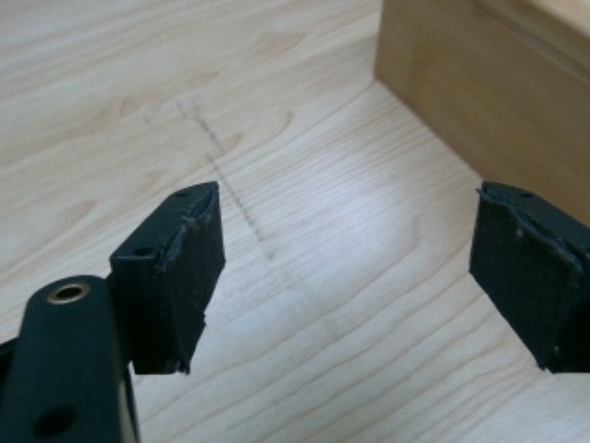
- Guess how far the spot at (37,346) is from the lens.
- 61 millimetres.
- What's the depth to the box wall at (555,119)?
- 148 millimetres.
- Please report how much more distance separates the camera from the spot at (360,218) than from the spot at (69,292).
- 117 millimetres.
